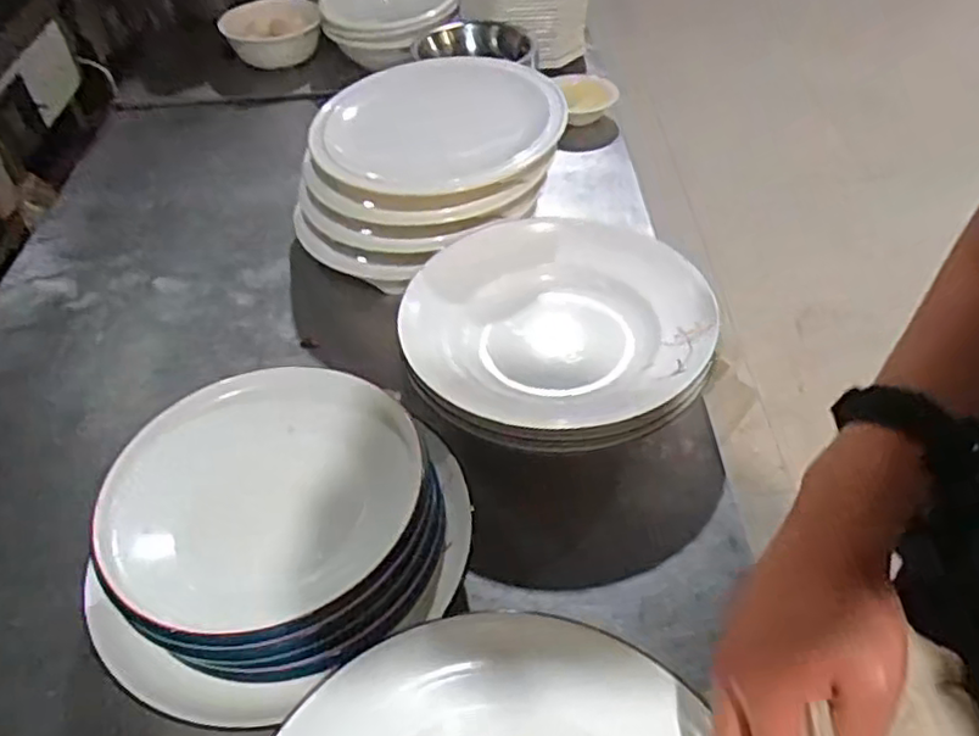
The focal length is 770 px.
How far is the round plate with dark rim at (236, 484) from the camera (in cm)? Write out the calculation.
Endpoints: (97, 497), (418, 495)
Physical size ≈ 24.0 cm
Apparent size = √((418 − 97)² + (497 − 495)²) = 321 px
Distance from the camera = focal length × physical size / apparent size = 770 × 24.0 / 321 = 57.6 cm
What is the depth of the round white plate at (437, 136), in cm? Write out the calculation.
Endpoints: (309, 151), (565, 99)
Physical size ≈ 30.4 cm
Apparent size = √((565 − 309)² + (151 − 99)²) = 261 px
Distance from the camera = focal length × physical size / apparent size = 770 × 30.4 / 261 = 89.7 cm
